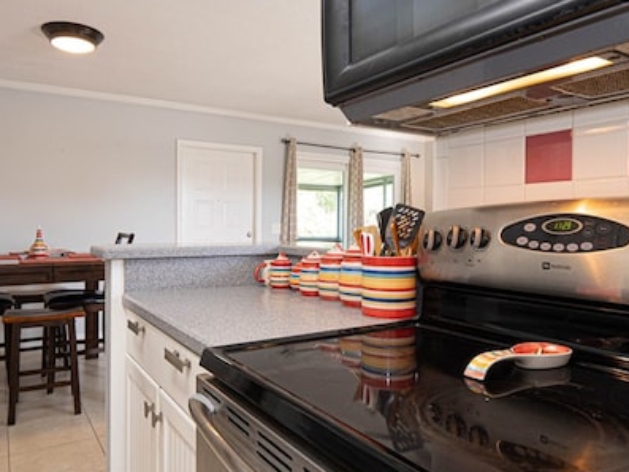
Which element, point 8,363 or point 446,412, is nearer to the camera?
point 446,412

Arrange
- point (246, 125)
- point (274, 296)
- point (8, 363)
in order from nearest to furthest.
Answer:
point (274, 296) < point (8, 363) < point (246, 125)

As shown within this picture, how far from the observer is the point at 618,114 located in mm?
955

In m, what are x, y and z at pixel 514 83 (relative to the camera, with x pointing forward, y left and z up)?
(0.86, -0.34, 0.26)

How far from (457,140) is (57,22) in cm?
292

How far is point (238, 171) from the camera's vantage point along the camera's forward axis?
5531 mm

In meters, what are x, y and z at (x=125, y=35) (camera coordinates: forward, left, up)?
(3.39, 1.26, 1.34)

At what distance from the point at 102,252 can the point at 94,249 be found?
0.08 meters

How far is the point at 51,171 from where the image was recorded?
457cm

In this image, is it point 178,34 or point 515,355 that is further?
point 178,34

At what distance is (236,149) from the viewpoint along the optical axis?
5.51 metres

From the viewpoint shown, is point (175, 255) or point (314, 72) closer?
point (175, 255)

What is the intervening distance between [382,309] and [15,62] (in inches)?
155

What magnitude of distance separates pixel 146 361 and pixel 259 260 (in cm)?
70

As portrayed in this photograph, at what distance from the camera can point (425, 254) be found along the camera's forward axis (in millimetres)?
1216

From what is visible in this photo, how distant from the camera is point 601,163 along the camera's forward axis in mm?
986

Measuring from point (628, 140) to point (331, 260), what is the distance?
886 millimetres

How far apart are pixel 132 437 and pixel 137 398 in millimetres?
155

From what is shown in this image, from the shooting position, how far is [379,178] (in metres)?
6.63

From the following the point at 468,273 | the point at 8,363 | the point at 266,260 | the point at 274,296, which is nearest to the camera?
the point at 468,273

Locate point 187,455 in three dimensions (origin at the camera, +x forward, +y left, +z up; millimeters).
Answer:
(1115, 279, -483)

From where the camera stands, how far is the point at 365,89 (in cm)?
101

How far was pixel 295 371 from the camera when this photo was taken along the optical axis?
0.82 metres
